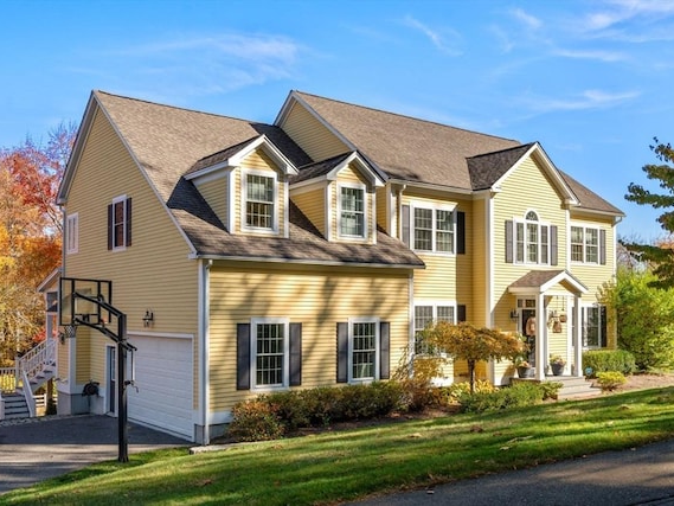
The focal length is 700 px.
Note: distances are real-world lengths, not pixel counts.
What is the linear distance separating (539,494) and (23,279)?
33549 millimetres

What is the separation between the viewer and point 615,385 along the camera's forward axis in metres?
24.1

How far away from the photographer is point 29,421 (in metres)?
20.9

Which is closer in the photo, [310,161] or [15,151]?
[310,161]

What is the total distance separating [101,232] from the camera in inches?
885

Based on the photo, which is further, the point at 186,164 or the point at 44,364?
the point at 44,364

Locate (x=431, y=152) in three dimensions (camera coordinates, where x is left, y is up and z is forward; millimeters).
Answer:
(-3425, 3639, 25419)

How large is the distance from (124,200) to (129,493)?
12248 millimetres

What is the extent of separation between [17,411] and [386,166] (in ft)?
51.6

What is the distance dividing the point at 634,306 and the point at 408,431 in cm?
1868

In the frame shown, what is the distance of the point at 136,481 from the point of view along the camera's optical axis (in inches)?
434

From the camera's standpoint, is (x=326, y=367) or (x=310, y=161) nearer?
(x=326, y=367)

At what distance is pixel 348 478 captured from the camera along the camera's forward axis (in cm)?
904

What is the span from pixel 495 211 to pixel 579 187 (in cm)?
823

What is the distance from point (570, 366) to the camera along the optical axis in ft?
83.2

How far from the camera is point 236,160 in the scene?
17.9m

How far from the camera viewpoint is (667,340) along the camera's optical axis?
28.7 meters

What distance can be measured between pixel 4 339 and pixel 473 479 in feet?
108

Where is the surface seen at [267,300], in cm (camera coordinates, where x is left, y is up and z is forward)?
(177, -120, 1777)

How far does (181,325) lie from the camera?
17644mm

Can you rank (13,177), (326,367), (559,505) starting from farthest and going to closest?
(13,177) → (326,367) → (559,505)

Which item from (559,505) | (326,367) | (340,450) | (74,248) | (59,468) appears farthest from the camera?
(74,248)

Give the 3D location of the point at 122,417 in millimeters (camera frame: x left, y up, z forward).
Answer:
(4346, -3337, 14262)
